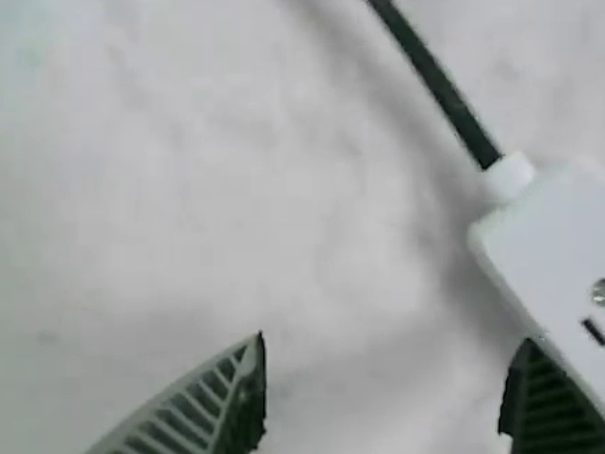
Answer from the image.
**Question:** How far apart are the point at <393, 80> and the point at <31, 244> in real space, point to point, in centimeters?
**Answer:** ~9.9 cm

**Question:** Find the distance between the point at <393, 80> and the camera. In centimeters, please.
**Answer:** ~13.8 cm

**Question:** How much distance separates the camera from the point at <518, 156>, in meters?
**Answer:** ~0.126 m

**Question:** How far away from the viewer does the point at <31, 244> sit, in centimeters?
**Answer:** ~15.9 cm

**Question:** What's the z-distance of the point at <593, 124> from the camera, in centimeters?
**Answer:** ~13.0 cm

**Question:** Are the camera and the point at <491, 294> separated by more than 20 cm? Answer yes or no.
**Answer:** no

